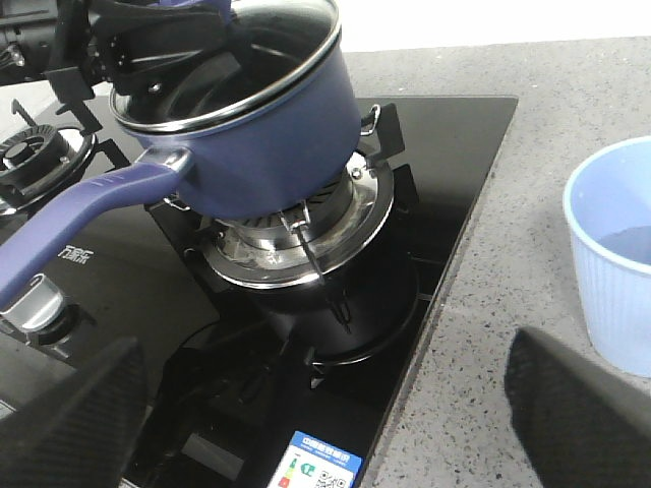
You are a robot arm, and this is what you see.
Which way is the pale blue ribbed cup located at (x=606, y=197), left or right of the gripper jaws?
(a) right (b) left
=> (a)
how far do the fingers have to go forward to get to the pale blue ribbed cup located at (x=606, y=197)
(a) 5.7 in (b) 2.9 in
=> (a)
